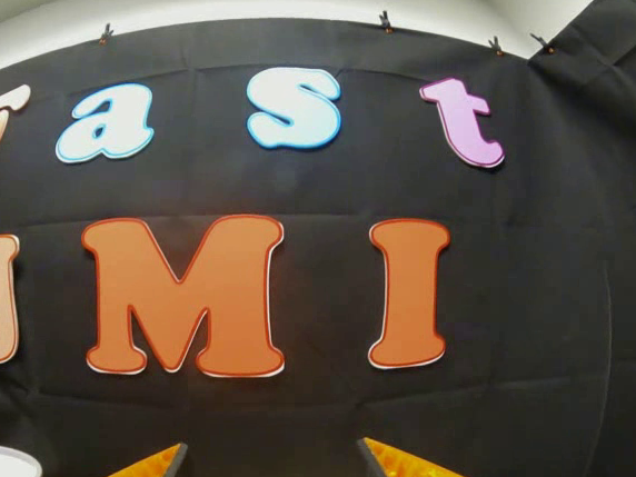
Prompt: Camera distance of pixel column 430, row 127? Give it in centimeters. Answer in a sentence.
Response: The camera is separated from pixel column 430, row 127 by 63.7 centimeters.

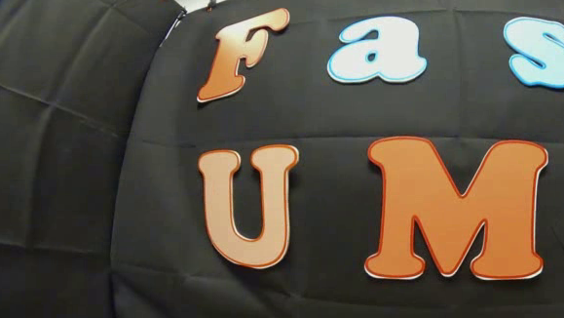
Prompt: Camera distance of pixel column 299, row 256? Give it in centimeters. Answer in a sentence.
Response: The camera is separated from pixel column 299, row 256 by 50.2 centimeters.

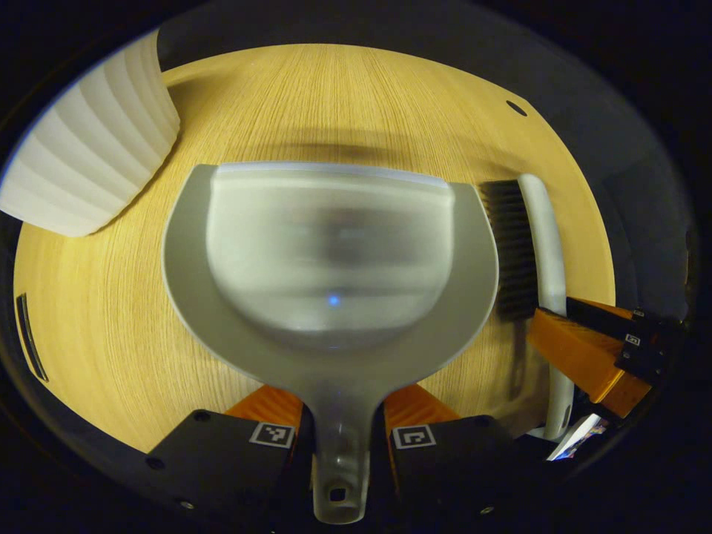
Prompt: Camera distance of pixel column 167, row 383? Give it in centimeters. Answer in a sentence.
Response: The camera is separated from pixel column 167, row 383 by 11.1 centimeters.

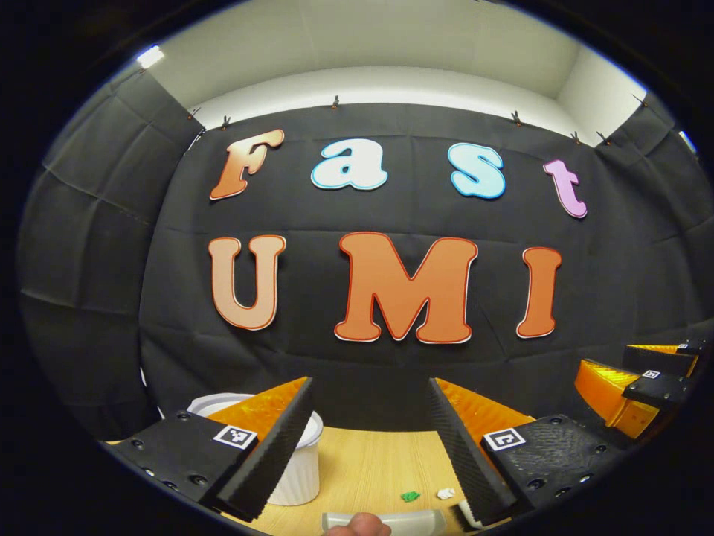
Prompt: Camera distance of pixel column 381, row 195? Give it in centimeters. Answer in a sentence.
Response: The camera is separated from pixel column 381, row 195 by 48.8 centimeters.

